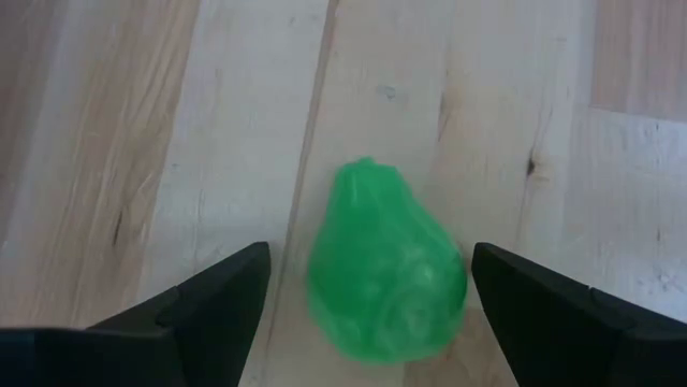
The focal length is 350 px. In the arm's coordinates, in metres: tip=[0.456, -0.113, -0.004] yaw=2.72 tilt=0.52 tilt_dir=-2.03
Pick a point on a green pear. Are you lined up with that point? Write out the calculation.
Green pear: at (388, 267)
Spot straight below the gripper: (377, 257)
Offset right in the picture ≈ 0.001 m
Offset up in the picture ≈ -0.002 m
Picture right, in the arm's axes = (cos(yaw), sin(yaw)) = (cos(2.72), sin(2.72)) = (-0.912, 0.409)
Picture up, in the arm's axes = (-sin(yaw), cos(yaw)) = (-0.409, -0.912)
Move = offset right × picture right + offset up × picture up = 0.001 × (-0.912, 0.409) + (-0.002) × (-0.409, -0.912) = (0.000, 0.002) m
Target = tip + move = (0.456, -0.113) + (0.000, 0.002) = (0.456, -0.111) m
Length of the move = √(0.000² + 0.002²) = 0.002 m
Lined up (within 0.02 m)? 0.002 < 0.02, so yes
